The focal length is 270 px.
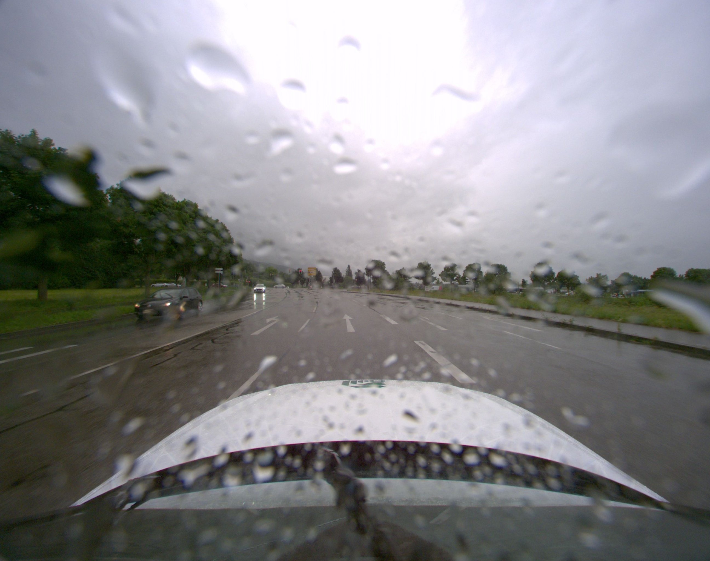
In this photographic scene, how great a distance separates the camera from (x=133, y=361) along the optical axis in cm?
587

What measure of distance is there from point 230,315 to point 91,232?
38.0 feet

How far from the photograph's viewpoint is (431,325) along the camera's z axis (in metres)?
10.0

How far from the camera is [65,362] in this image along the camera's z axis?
18.9 feet

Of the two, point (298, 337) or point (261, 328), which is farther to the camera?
point (261, 328)

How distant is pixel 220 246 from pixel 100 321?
2519cm

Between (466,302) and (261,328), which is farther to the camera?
(466,302)

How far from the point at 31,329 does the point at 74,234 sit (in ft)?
35.0

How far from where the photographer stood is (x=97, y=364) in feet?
18.4

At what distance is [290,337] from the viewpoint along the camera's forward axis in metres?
8.12

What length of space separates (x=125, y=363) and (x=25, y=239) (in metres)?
17.6

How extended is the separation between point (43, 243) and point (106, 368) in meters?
18.3

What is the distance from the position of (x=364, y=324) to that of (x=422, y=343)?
12.8ft

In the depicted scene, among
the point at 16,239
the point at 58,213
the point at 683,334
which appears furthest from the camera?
the point at 58,213

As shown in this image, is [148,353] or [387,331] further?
[387,331]

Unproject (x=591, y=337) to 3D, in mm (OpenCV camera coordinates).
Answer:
(8114, 2017, 9299)

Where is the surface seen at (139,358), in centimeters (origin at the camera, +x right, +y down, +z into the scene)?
(-506, 181, 610)

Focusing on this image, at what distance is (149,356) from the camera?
630 centimetres

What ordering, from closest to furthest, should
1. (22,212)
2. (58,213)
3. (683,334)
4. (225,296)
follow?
(683,334)
(22,212)
(58,213)
(225,296)

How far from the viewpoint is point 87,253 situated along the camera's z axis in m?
59.1

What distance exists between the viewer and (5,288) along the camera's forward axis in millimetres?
39450

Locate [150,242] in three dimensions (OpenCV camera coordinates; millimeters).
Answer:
(-20092, -3475, 25441)

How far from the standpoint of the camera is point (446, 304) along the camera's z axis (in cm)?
2073
